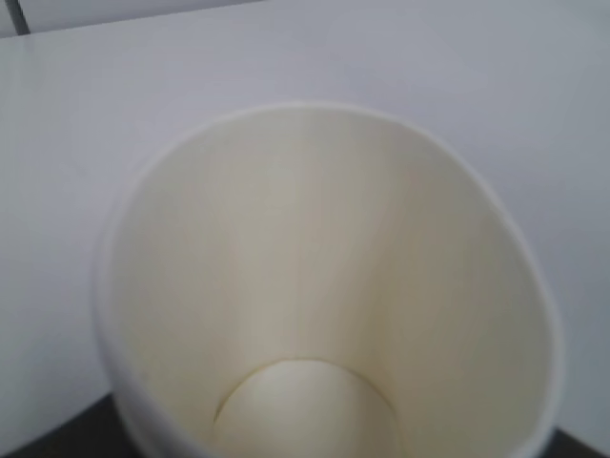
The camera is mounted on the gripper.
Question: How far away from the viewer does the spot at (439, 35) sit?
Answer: around 33.7 centimeters

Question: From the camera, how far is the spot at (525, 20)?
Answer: around 36.1 centimeters

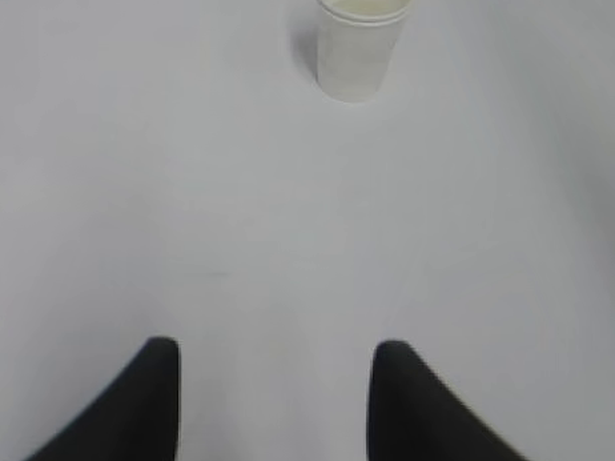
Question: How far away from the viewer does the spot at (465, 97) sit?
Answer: around 51.6 centimeters

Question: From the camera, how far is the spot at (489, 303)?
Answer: around 40.4 centimeters

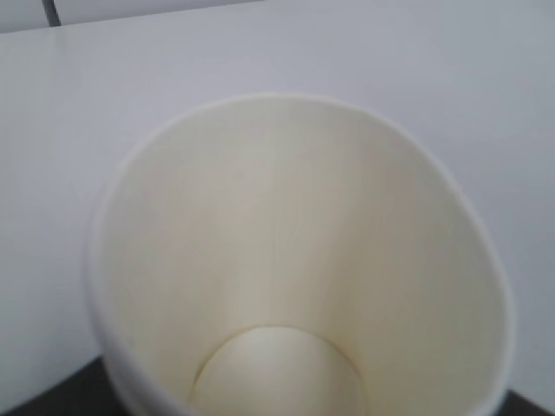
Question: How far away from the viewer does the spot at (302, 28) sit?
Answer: around 34.0 centimeters

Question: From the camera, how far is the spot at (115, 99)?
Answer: around 25.4 centimeters

